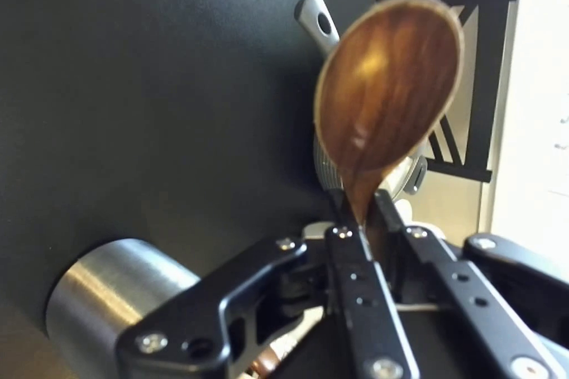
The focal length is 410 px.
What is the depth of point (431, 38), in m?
0.14
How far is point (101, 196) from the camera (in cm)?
39.1
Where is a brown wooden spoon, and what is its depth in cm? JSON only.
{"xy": [391, 83], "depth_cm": 14.8}
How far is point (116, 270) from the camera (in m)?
0.37
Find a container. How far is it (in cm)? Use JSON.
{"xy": [110, 295], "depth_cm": 34.8}
